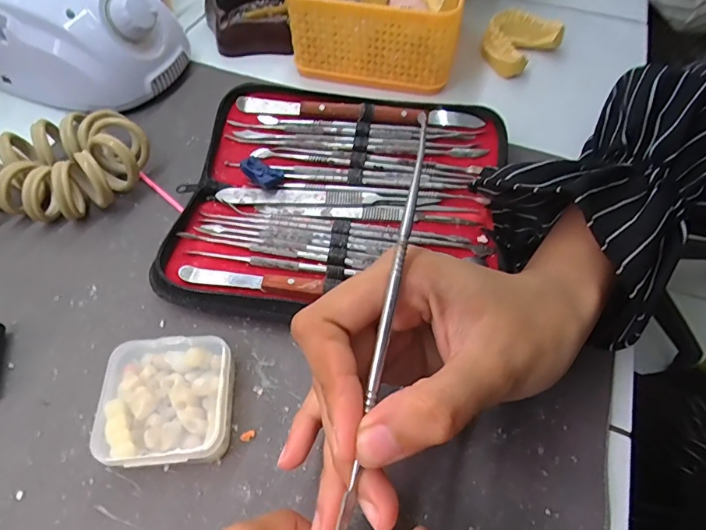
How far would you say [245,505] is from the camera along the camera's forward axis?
0.634ft

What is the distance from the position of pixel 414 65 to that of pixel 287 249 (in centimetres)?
18.7

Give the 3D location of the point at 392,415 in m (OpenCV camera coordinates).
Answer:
(0.012, 0.046, 0.136)

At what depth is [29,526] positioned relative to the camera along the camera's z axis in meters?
0.189

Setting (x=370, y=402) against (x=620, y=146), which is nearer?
(x=370, y=402)

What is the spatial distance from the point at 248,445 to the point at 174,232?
127mm

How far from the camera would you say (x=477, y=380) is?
141mm

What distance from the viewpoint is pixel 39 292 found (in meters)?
0.250

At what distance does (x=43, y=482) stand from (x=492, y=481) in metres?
0.199

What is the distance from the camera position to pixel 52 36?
30.2 cm

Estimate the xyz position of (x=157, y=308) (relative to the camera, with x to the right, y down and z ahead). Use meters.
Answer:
(-0.107, 0.024, 0.243)

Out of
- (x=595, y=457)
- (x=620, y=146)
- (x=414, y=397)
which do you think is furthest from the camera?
(x=620, y=146)

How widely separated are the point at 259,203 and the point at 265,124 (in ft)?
0.206

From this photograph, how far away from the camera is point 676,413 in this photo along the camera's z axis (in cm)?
41.2

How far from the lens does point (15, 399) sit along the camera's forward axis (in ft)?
0.716

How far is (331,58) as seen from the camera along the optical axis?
1.155ft

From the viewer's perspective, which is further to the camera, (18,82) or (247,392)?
(18,82)

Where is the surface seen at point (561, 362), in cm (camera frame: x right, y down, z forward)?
(7.9, 3.7, 16.9)

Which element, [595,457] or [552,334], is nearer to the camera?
[552,334]

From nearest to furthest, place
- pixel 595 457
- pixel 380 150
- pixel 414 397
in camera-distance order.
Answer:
1. pixel 414 397
2. pixel 595 457
3. pixel 380 150

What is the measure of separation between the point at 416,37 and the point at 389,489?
299 millimetres

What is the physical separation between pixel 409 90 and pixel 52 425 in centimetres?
32.2

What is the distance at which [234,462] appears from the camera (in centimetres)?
20.3
